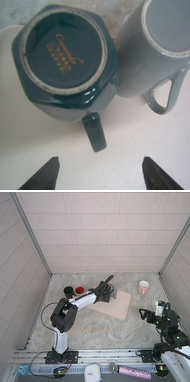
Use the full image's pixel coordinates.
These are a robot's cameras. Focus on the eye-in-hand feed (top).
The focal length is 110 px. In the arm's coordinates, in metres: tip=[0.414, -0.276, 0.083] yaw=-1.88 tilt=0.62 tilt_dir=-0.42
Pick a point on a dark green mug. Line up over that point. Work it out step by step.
Dark green mug: pixel (65, 54)
Spot straight below the gripper: (95, 144)
Gap right in the image ≈ -0.023 m
Gap up in the image ≈ 0.068 m
Image right, in the arm's axes = (cos(yaw), sin(yaw)) = (cos(-1.88), sin(-1.88)) = (-0.304, -0.953)
Image up, in the arm's axes = (-sin(yaw), cos(yaw)) = (0.953, -0.304)
Move = gap right × image right + gap up × image up = -0.023 × (-0.304, -0.953) + 0.068 × (0.953, -0.304) = (0.072, 0.001) m
Goal = tip + move = (0.414, -0.276) + (0.072, 0.001) = (0.486, -0.275) m
Length of the move = √(0.072² + 0.001²) = 0.072 m
Lined up before moving (within 0.02 m)? 0.072 ≥ 0.02, so no
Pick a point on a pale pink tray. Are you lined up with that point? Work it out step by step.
Pale pink tray: pixel (167, 148)
Spot straight below the gripper: (95, 144)
Gap right in the image ≈ 0.117 m
Gap up in the image ≈ -0.009 m
Image right, in the arm's axes = (cos(yaw), sin(yaw)) = (cos(-1.88), sin(-1.88)) = (-0.304, -0.953)
Image up, in the arm's axes = (-sin(yaw), cos(yaw)) = (0.953, -0.304)
Move = gap right × image right + gap up × image up = 0.117 × (-0.304, -0.953) + (-0.009) × (0.953, -0.304) = (-0.044, -0.109) m
Goal = tip + move = (0.414, -0.276) + (-0.044, -0.109) = (0.370, -0.385) m
Length of the move = √((-0.044)² + (-0.109)²) = 0.118 m
Lined up (within 0.02 m)? 0.118 ≥ 0.02, so no
